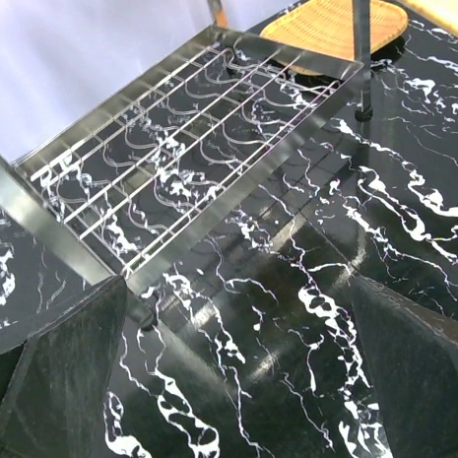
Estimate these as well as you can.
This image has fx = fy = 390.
Q1. Tell me whether the steel leg at (364, 22) is left or right of the dish rack at (119, 196) in the image.
A1. Right

Q2. Assuming the dish rack at (119, 196) stays put, should the steel leg at (364, 22) be carried down or up in the picture to reach it?
A2. Down

